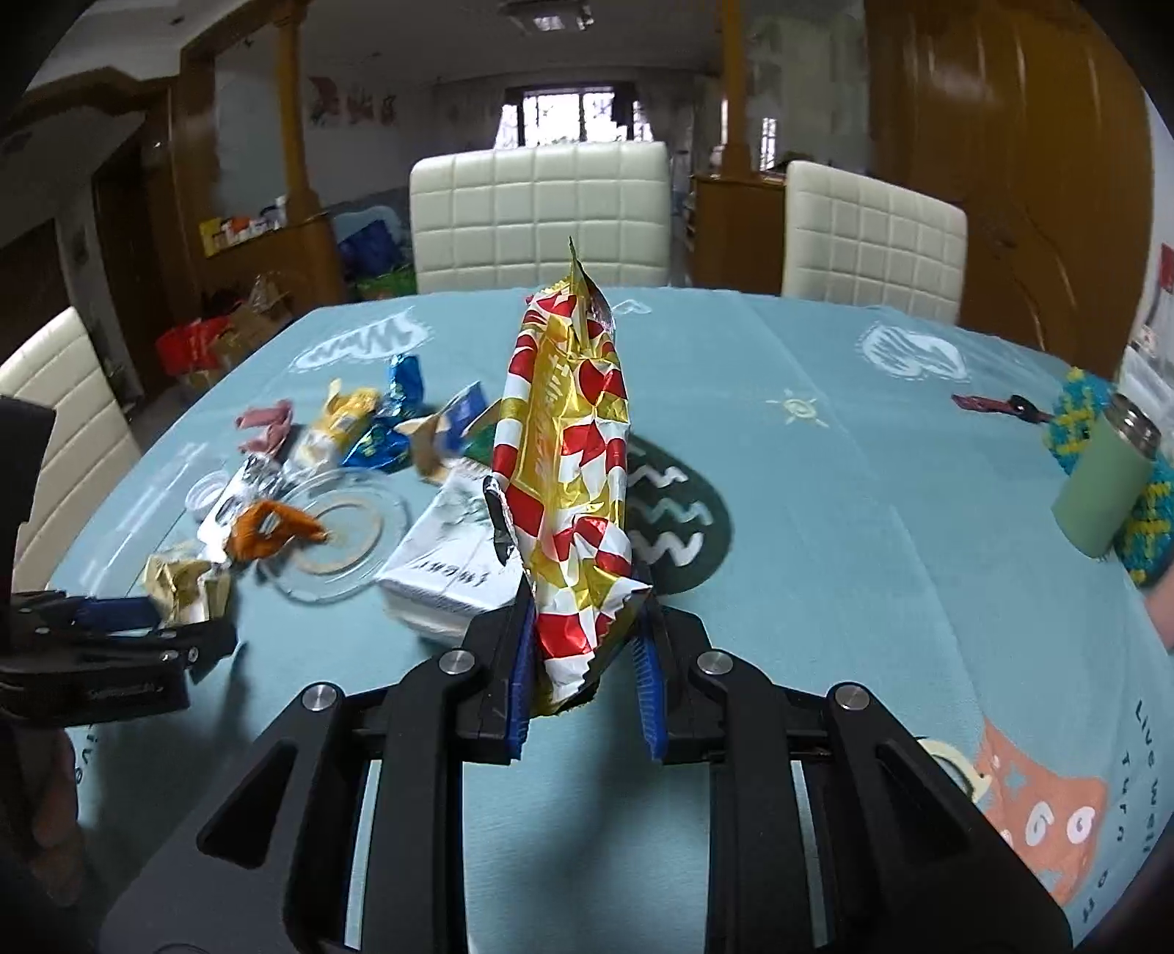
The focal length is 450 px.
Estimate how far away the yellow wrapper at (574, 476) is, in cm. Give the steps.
Physical size ≈ 3.4 cm
Edge pixels: (499, 485), (625, 471)
Size in the image = √((625 - 499)² + (485 - 471)²) = 127 px
Depth = focal length · physical size / size in the image = 450 · 3.4 / 127 = 12.0 cm
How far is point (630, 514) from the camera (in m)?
0.226
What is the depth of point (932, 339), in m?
0.404
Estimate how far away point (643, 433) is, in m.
0.278
